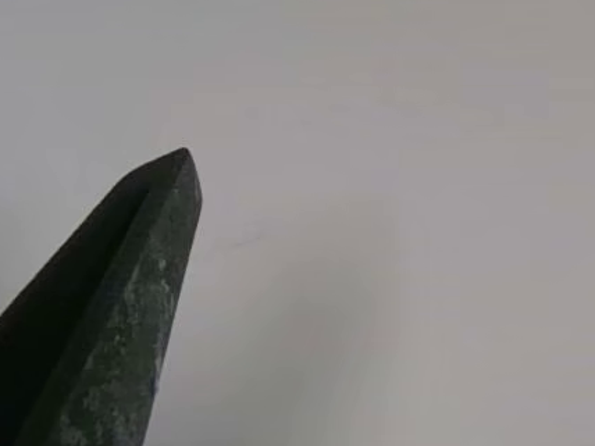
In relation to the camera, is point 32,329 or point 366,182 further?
point 366,182

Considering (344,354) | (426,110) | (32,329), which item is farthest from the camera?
(426,110)

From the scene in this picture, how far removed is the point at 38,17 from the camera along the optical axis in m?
0.30

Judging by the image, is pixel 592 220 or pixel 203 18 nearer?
pixel 592 220

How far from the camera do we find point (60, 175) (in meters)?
0.29

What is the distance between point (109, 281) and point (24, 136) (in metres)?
0.20

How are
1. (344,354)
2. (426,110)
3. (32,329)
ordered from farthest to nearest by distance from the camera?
1. (426,110)
2. (344,354)
3. (32,329)

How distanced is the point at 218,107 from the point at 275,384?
8.9 cm

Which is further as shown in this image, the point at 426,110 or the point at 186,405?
the point at 426,110

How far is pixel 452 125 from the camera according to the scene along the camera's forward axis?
10.98 inches

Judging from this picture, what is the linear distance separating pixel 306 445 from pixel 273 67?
4.66 inches

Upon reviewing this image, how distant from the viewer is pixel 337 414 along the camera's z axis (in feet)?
0.83

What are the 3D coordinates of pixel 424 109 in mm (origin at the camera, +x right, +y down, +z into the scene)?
(41, -36, 281)

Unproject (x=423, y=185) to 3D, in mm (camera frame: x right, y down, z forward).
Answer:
(39, -11, 273)

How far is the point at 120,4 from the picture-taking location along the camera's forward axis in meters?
0.30

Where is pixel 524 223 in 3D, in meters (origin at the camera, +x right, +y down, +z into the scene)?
(0.069, 0.000, 0.266)

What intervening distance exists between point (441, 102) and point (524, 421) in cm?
10.2

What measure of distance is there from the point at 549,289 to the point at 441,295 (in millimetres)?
32

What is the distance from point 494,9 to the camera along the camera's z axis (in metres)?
0.29

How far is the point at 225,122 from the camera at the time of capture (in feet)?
0.94

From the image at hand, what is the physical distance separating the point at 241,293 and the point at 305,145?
0.05 m

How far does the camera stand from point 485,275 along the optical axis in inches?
10.31

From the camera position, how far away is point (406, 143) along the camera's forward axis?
0.912ft
